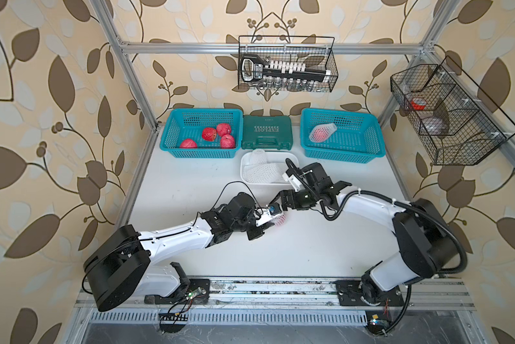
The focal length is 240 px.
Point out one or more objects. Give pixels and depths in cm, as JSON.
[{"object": "green plastic tool case", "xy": [259, 132], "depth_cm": 114.0}, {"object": "black white tool in basket", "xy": [272, 73], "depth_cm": 85.9}, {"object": "aluminium base rail", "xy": [198, 294], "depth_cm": 74.1}, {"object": "red object in wire basket", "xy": [418, 104], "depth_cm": 82.3}]
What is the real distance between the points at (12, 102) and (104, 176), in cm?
40.6
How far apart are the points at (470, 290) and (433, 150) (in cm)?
50.9
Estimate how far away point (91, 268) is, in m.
0.442
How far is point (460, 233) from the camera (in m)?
0.793
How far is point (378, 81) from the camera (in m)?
1.064
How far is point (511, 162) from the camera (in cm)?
60.1
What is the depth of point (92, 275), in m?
0.436
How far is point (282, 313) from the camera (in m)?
0.721
